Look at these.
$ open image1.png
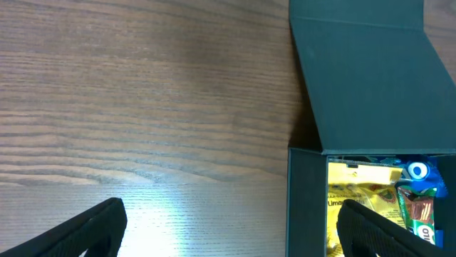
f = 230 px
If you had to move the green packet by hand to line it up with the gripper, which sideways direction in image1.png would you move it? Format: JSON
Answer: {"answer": "left"}
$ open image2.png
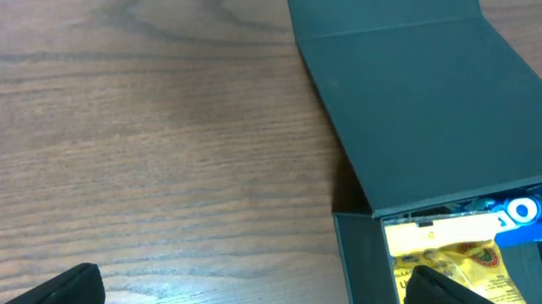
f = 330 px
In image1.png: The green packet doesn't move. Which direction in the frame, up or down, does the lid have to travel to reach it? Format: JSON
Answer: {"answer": "down"}
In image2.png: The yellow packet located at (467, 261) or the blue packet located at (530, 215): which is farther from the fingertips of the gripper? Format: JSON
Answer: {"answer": "blue packet"}
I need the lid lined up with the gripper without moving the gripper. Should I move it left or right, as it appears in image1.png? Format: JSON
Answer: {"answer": "left"}
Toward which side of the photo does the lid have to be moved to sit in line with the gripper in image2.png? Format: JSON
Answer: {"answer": "left"}
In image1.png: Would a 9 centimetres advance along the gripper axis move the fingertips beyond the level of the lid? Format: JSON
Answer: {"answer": false}
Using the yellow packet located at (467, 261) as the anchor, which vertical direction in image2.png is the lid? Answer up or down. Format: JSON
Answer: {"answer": "up"}
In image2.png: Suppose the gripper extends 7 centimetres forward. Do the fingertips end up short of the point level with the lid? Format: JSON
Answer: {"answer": true}
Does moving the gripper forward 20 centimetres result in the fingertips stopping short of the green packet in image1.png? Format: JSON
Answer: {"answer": false}
